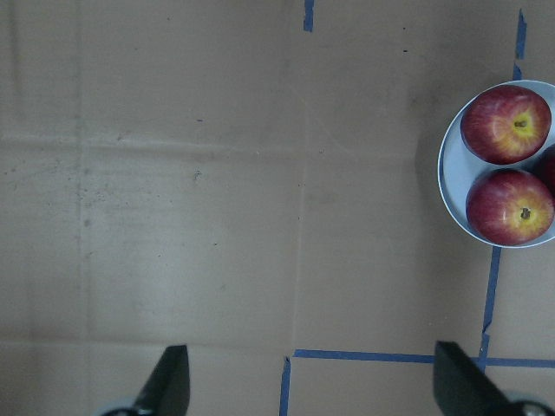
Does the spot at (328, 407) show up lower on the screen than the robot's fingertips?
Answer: Yes.
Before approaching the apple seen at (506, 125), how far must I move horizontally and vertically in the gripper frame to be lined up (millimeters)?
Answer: Go 203 millimeters to the right and 111 millimeters up.
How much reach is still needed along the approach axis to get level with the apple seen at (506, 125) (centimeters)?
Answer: Something like 23.7 centimeters.
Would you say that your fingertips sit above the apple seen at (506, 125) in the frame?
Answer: No.
